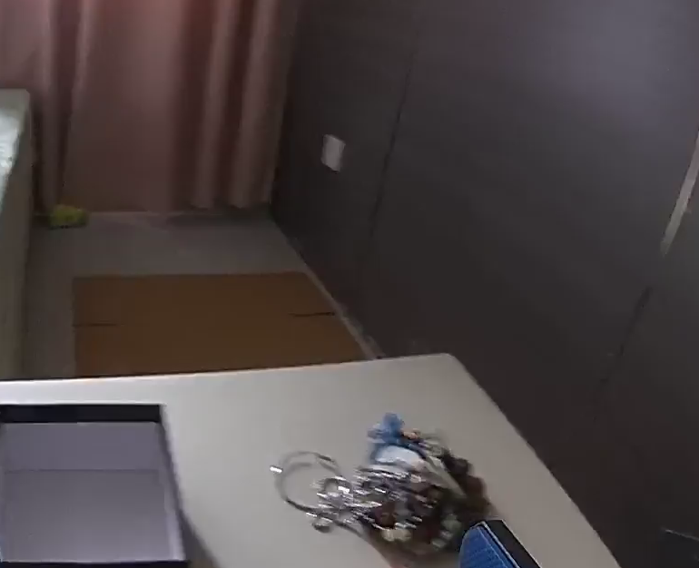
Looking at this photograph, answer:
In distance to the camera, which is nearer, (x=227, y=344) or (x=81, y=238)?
(x=227, y=344)

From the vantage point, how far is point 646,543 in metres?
0.661

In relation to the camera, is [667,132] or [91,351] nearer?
[667,132]

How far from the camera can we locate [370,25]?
1325 millimetres

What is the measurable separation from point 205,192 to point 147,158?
0.230 meters

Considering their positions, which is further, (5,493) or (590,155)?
(590,155)

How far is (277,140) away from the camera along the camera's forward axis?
1814mm

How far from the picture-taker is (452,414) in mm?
474

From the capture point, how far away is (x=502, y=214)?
38.57 inches

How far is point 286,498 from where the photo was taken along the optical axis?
347 mm

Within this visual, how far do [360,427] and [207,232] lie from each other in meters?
1.414

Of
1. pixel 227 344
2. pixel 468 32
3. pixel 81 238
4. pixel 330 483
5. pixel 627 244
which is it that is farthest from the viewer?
pixel 81 238

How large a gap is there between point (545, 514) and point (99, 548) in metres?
0.321

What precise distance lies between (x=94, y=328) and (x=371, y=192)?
0.733 m

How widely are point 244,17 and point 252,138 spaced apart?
39.7 cm

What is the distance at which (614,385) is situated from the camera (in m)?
0.756

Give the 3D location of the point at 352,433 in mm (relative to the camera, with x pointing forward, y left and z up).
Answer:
(422, -4, -114)

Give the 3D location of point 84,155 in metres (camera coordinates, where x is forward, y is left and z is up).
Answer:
(1.541, 0.781, 0.414)

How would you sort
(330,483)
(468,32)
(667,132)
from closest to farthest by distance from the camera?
(330,483), (667,132), (468,32)

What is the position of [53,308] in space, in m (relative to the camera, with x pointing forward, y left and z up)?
(1.196, 0.697, -0.045)

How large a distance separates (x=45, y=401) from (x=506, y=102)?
2.905 feet

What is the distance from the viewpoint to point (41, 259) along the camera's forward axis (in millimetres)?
1381

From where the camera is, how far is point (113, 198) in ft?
5.444
